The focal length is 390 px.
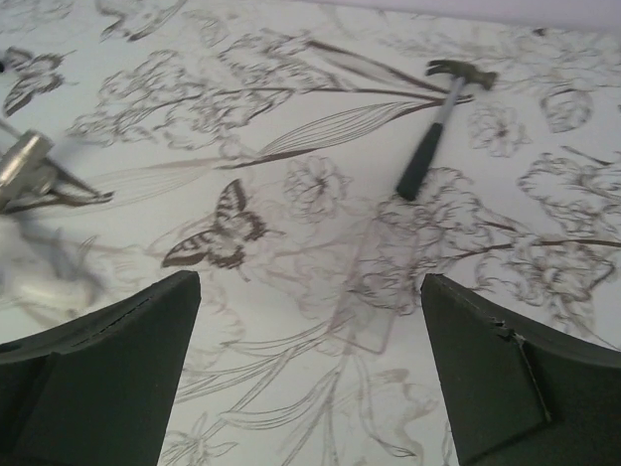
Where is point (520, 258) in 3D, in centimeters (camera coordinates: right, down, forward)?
(16.0, 2.0, 29.3)

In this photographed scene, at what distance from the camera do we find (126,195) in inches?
12.54

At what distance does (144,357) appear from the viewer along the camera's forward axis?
10.2 cm

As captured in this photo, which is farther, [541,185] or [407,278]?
[541,185]

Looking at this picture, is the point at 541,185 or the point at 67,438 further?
the point at 541,185

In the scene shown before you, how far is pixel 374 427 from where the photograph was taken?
0.791 ft

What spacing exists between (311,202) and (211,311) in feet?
0.38

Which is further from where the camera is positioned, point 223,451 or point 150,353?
point 223,451

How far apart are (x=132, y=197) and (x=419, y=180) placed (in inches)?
9.18

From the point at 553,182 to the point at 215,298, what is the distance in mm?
292

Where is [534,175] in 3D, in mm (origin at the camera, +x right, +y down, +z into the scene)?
(191, -49, 328)

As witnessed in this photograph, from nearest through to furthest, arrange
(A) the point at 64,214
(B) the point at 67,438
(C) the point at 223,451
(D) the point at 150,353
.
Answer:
(B) the point at 67,438, (D) the point at 150,353, (C) the point at 223,451, (A) the point at 64,214

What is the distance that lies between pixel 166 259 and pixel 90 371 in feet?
0.73

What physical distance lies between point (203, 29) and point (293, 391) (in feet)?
1.23

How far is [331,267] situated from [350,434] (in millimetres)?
111

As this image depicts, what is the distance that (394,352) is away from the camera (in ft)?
0.86

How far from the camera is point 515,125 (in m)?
0.35

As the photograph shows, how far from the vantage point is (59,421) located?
0.07 meters

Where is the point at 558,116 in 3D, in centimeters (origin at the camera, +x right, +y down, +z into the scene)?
(23.3, -10.9, 35.9)

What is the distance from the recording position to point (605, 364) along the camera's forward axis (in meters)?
0.06

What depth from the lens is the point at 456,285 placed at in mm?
124

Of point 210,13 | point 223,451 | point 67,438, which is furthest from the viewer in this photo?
point 210,13

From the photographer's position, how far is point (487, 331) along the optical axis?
94 millimetres
